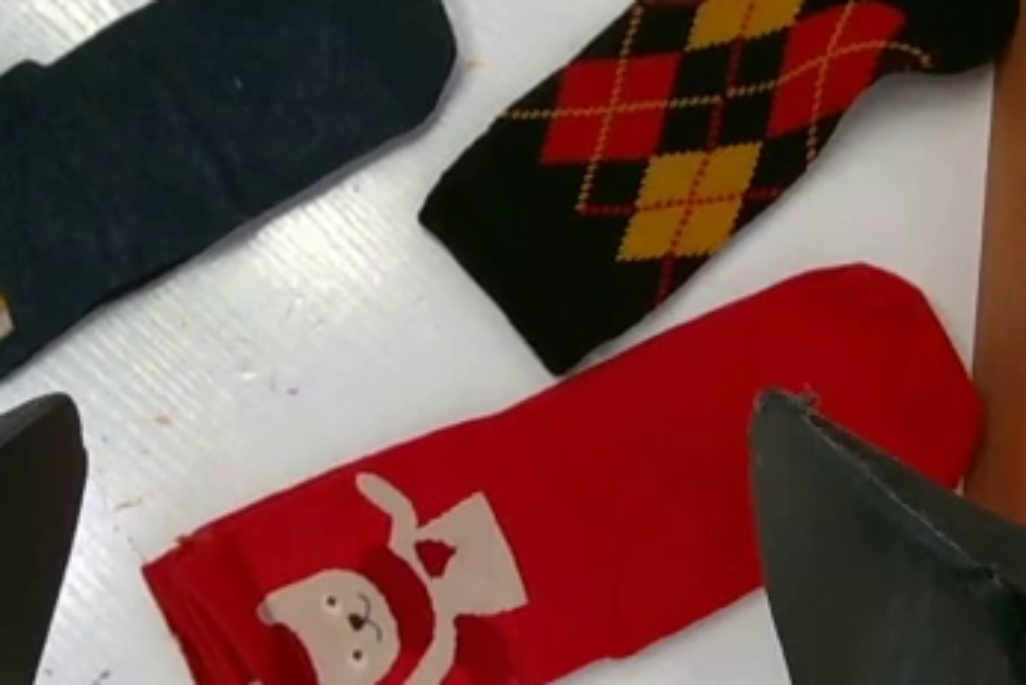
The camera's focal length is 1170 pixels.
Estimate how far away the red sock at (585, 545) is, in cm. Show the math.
Actual size ≈ 8.0 cm
Edges: (524, 402), (631, 653)
Size in pixels = √((631 - 524)² + (653 - 402)²) = 273 px
Depth = focal length · actual size / size in pixels = 1170 · 8.0 / 273 = 34.3 cm
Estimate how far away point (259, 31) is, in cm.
37.2
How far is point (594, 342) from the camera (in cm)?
35.7
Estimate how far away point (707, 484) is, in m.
0.350
